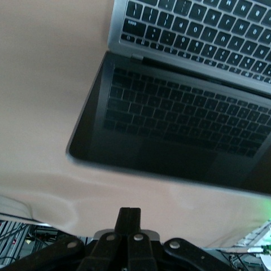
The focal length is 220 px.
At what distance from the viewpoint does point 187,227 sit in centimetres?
60.9

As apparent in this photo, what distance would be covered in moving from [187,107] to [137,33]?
4.66 inches

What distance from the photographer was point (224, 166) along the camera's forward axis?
0.154 metres

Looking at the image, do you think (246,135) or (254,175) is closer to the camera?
(254,175)

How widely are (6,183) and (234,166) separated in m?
0.485

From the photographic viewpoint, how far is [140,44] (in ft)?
0.913

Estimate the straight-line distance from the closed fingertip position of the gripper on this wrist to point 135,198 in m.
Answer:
0.359

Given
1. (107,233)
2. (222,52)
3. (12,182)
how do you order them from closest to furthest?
1. (107,233)
2. (222,52)
3. (12,182)

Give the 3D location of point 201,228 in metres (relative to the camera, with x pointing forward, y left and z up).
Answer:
(0.612, -0.189, -0.265)

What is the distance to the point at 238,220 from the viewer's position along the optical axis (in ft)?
1.910

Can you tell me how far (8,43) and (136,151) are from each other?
0.250 meters

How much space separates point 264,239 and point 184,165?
651mm

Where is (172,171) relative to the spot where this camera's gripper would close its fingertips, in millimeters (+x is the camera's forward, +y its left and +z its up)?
(-28, -27, 41)

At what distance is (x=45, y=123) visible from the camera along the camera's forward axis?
0.368 meters

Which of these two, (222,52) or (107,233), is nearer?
(107,233)

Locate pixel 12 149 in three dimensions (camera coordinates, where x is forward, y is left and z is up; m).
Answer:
(0.413, 0.228, -0.027)

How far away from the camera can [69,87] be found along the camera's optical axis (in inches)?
12.71

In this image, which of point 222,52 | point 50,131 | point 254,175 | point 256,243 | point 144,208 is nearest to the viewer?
point 254,175

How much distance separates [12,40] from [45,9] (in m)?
0.063

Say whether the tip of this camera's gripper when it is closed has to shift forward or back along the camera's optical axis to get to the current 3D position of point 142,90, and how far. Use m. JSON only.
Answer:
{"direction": "forward", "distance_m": 0.063}

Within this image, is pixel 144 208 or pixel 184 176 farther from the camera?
pixel 144 208

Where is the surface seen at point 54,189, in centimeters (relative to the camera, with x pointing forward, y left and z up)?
(49.3, 18.1, -12.1)

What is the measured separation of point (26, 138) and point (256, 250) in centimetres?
70.5

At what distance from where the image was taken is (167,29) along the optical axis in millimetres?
266

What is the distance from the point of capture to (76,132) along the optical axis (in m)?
0.143

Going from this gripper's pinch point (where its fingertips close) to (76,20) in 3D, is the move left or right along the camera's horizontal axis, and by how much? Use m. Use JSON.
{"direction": "left", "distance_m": 0.066}

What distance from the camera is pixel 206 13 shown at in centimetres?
25.3
